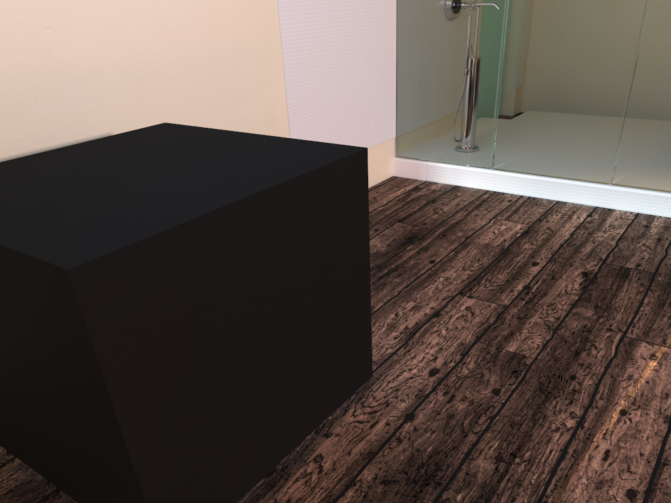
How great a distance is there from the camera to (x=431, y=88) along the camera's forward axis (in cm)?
356

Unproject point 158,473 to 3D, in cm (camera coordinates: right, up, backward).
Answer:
(-37, -42, -121)

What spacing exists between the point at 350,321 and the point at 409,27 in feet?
8.03

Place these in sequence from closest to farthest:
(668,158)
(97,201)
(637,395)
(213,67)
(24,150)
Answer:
(97,201)
(637,395)
(24,150)
(213,67)
(668,158)

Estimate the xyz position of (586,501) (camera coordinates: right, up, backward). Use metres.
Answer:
(0.63, -0.57, -1.45)

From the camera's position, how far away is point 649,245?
276 centimetres

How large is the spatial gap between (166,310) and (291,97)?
6.74ft

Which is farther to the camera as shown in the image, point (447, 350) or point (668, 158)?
point (668, 158)

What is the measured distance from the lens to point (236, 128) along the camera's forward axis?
2659 mm

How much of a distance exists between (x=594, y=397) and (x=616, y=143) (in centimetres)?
183

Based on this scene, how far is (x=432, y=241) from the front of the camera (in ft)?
9.56

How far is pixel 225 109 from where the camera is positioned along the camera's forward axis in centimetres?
258

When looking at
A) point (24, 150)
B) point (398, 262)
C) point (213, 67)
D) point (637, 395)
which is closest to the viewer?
point (637, 395)

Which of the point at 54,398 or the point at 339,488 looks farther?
the point at 339,488

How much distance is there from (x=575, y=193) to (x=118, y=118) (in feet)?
8.05

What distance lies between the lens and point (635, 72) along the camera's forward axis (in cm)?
290

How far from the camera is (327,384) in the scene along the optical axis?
169 cm

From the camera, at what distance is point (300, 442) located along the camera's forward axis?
5.46 feet

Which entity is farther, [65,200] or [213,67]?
[213,67]

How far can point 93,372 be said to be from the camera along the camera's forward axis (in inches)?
40.9

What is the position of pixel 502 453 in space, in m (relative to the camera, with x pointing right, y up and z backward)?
(0.46, -0.49, -1.60)

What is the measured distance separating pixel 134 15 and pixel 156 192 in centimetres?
122

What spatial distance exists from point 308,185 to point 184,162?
1.13 ft
